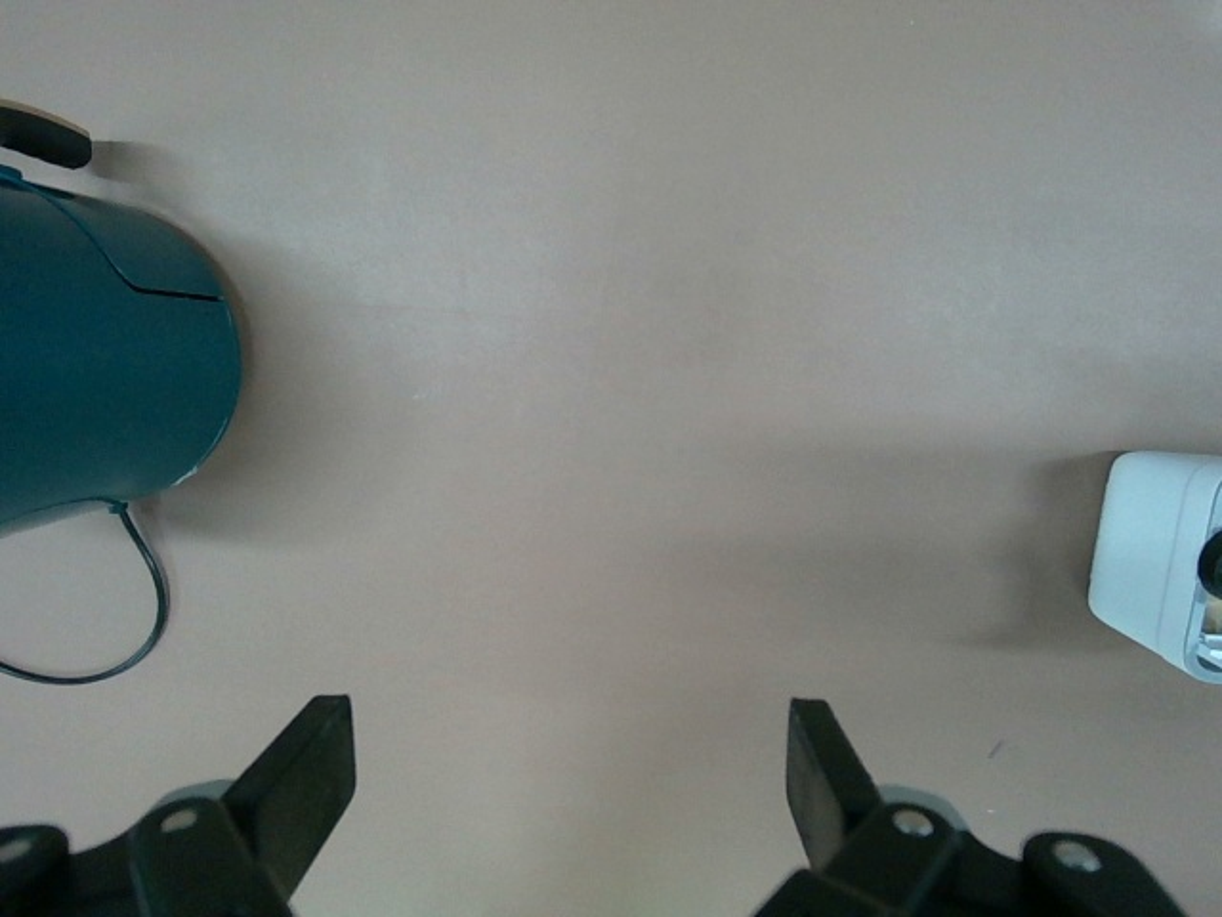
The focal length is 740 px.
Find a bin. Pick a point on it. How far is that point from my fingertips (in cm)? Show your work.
Where the fingertips would meet: at (570, 746), depth ≈ 16.4 cm
Bin: at (1152, 574), depth ≈ 52.1 cm
Forward = object depth - fingertip depth = 52.1 - 16.4 = 35.7 cm
Right of the fingertips ≈ 39.1 cm
Down from the fingertips ≈ 1.4 cm
Distance = √(forward² + right² + down²) = √(35.7² + 39.1² + 1.4²) = 53.0 cm
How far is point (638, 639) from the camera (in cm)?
61.6
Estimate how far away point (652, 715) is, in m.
0.626
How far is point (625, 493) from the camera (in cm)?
59.7
